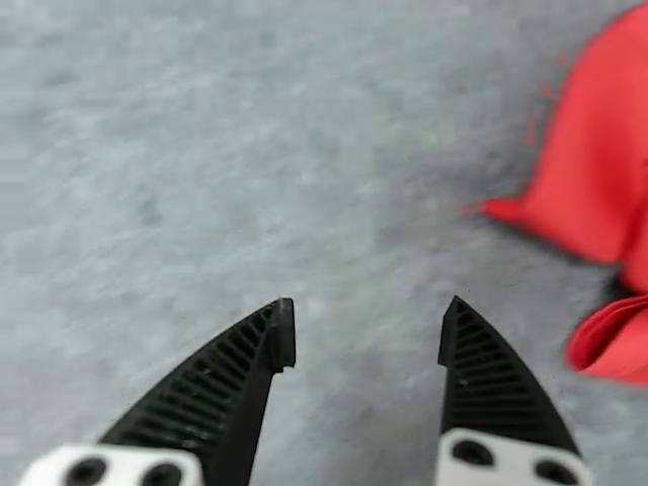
Point (373, 142) has a depth from the camera of 19.1 centimetres.
The distance separating point (152, 230) and point (269, 326) is roughly 9.5 centimetres.
The distance of point (614, 203) from point (302, 261) is about 13.4 centimetres.
From the lens, point (302, 261) is about 19.8 centimetres away.
Measured from the camera, the farther of point (508, 140) and point (149, 436) is point (508, 140).
In this image, the depth of point (269, 326) is roughly 11.8 centimetres.
